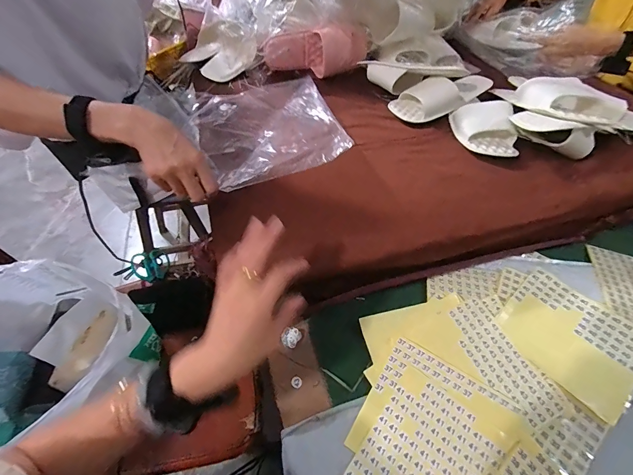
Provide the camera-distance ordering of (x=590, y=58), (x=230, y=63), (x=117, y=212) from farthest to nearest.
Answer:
1. (x=117, y=212)
2. (x=590, y=58)
3. (x=230, y=63)

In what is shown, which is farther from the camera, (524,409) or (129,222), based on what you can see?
(129,222)

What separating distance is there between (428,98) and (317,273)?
432 mm

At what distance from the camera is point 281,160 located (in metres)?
0.490

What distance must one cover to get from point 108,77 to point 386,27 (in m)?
0.601

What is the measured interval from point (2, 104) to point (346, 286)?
530mm

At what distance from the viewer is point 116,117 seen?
0.390 metres

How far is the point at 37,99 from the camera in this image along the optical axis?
430mm

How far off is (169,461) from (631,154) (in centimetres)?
99.4

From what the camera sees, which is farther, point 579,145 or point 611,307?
point 579,145

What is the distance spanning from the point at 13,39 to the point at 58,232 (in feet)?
4.027

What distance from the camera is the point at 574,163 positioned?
0.564 m

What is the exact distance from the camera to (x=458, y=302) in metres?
0.480

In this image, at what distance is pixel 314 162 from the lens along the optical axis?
18.70 inches

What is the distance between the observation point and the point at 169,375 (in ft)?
0.976

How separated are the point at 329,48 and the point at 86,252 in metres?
1.277

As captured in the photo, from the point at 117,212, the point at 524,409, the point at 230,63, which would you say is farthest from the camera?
the point at 117,212

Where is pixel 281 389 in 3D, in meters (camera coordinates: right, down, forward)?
(-0.046, 0.200, 0.417)

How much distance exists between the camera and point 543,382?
1.359 feet

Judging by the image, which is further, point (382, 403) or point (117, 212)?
point (117, 212)

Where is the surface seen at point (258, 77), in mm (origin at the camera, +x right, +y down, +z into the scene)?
(-134, -370, 729)

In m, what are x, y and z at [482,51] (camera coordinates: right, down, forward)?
(0.448, -0.501, 0.850)

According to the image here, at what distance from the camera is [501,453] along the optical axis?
1.203ft
